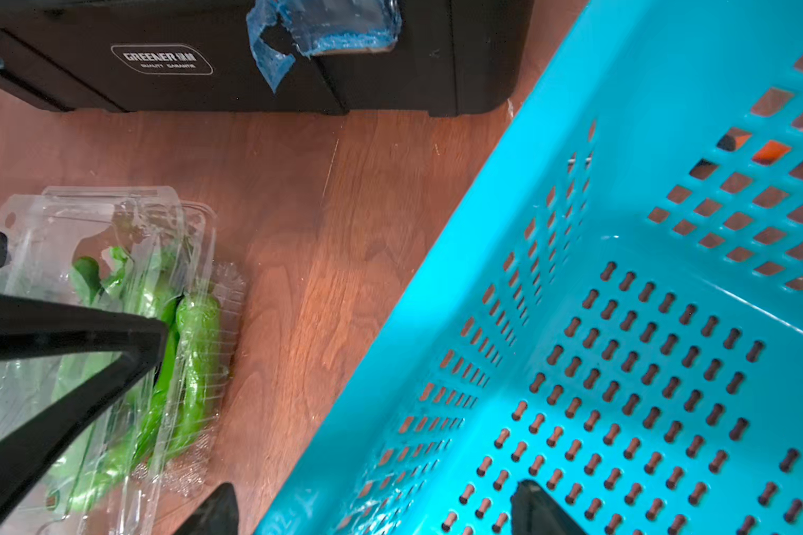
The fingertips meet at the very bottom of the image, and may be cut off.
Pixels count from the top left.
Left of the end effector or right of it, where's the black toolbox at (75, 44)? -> Left!
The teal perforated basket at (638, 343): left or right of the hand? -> From what I can see, right.
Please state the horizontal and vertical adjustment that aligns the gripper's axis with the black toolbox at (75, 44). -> You'd move 17.6 centimetres left and 12.1 centimetres up.
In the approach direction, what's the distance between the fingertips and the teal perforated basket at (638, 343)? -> The teal perforated basket at (638, 343): 7.5 centimetres.
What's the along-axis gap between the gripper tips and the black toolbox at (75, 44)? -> Around 17.5 centimetres to go.
